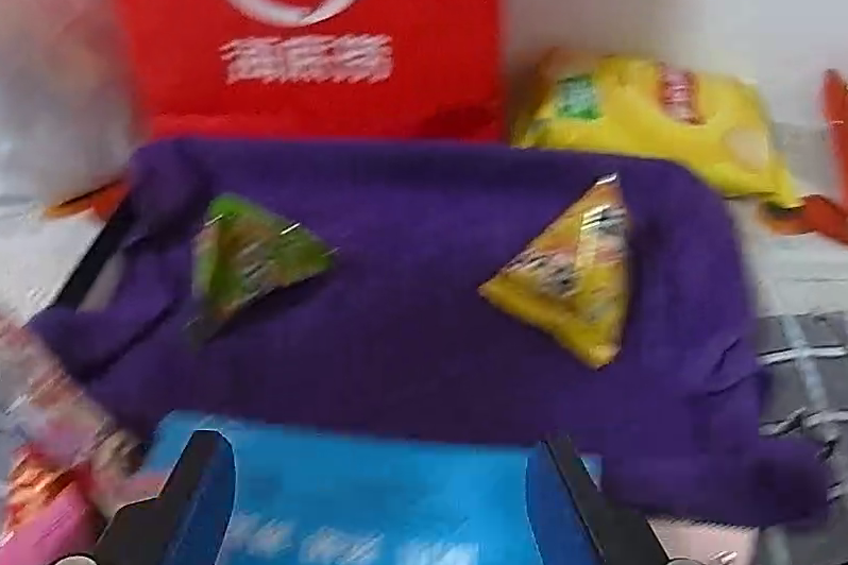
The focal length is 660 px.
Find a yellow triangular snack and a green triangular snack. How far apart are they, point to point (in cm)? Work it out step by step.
Yellow triangular snack: at (571, 270), depth ≈ 30.2 cm
Green triangular snack: at (252, 268), depth ≈ 30.7 cm
Gap in the image plane ≈ 15.1 cm
Depth gap = 30.7 - 30.2 = 0.5 cm
Straight-line distance = sqrt(gap in the image plane^2 + depth gap^2) = sqrt(15.1^2 + 0.5^2) = 15.1 cm
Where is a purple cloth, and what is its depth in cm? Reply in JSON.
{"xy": [433, 344], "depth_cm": 31.3}
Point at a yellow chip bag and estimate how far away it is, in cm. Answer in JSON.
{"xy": [666, 121], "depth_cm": 37.7}
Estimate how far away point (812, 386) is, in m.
0.270
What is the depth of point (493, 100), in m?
0.361
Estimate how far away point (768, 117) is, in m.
0.448
